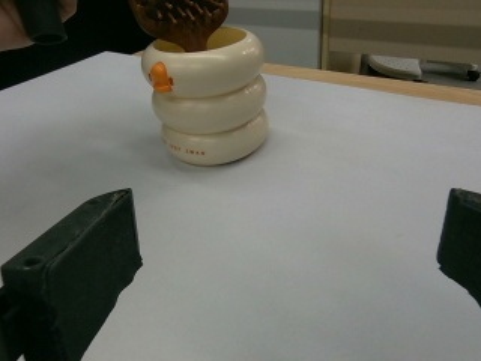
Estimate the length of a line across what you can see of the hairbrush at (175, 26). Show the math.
Real span: about 6.3 cm
Edges: (140, 26), (218, 26)
Span in pixels = 218 - 140 = 78 px
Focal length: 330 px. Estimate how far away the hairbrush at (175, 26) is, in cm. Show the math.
Distance from the camera = focal length * real span / span in pixels = 330 * 6.3 / 78 = 26.7 cm
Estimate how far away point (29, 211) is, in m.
0.265
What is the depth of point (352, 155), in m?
0.293
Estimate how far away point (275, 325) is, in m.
0.175
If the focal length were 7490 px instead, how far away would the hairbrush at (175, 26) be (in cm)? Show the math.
Distance from the camera = focal length * real span / span in pixels = 7490 * 6.3 / 78 = 605.0 cm
